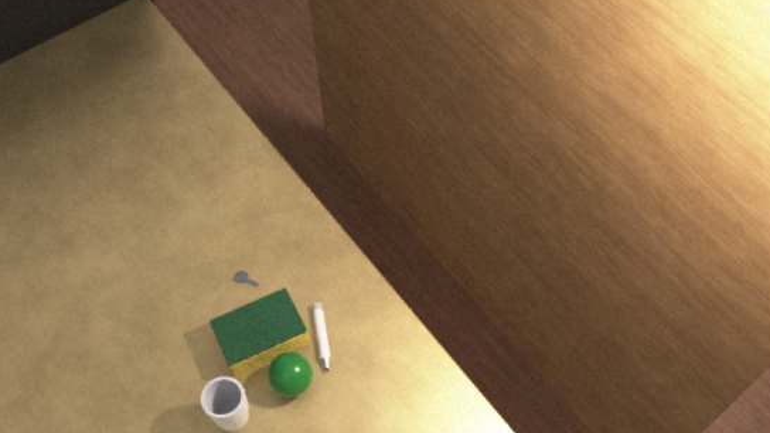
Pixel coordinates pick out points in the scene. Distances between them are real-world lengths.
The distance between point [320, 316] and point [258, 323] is 9 cm.
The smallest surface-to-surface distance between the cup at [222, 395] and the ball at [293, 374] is 3 cm.
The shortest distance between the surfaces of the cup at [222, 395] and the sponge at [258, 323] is 3 cm.
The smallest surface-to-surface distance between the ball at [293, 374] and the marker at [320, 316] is 2 cm.
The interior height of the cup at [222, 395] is 6 cm.
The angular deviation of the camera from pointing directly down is 34°.
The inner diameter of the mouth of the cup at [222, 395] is 5 cm.
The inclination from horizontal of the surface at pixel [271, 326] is 0°.
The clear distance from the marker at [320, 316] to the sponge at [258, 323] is 1 cm.
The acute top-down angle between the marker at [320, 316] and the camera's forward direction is 9°.
